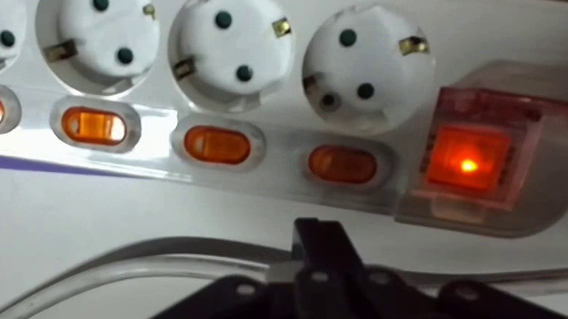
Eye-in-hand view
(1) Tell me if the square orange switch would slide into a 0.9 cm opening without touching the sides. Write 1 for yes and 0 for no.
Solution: 0
